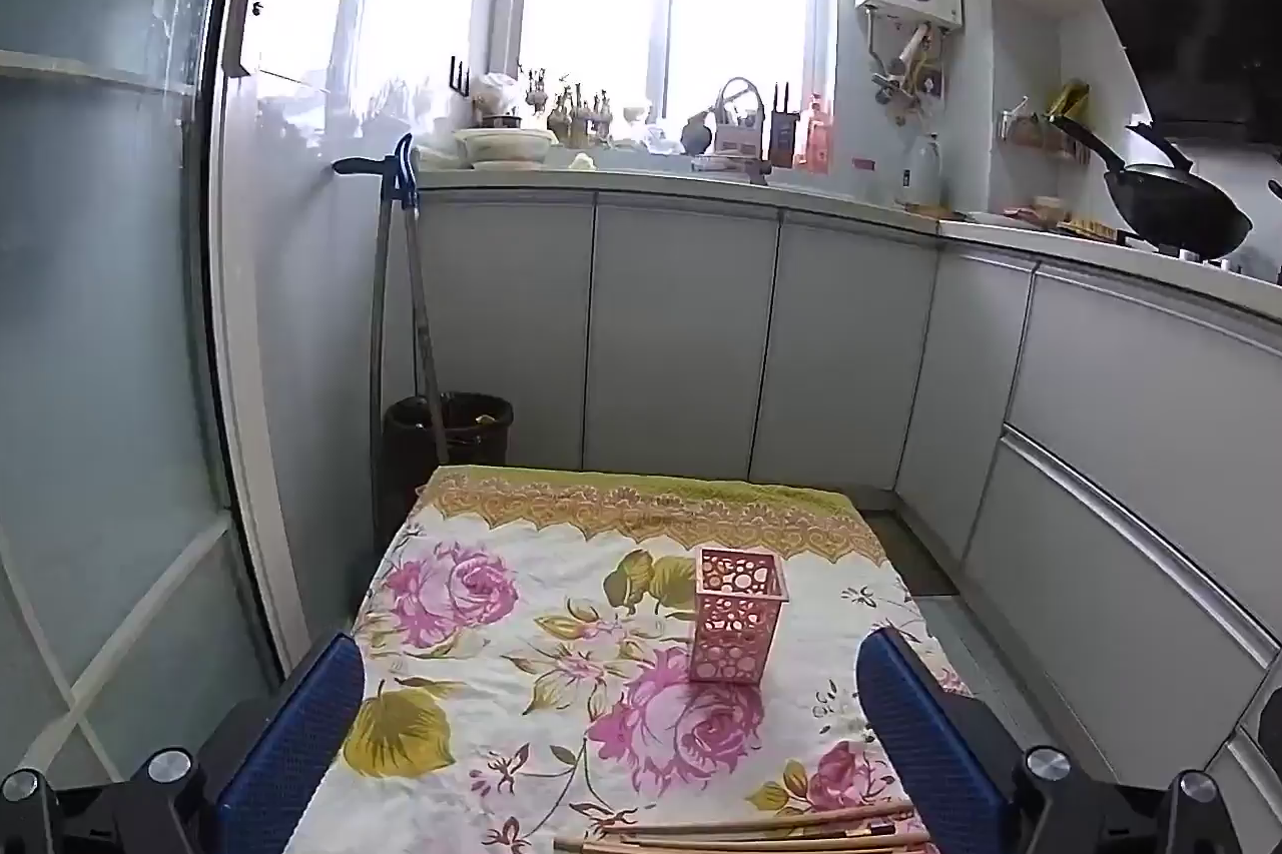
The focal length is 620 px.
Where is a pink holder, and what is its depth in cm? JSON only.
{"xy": [723, 645], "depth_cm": 51.2}
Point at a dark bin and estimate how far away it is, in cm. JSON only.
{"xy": [406, 438], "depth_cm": 113.0}
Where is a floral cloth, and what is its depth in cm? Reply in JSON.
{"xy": [534, 709], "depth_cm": 48.4}
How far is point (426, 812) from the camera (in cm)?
37.1
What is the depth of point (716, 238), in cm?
126.3
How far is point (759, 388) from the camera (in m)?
1.397
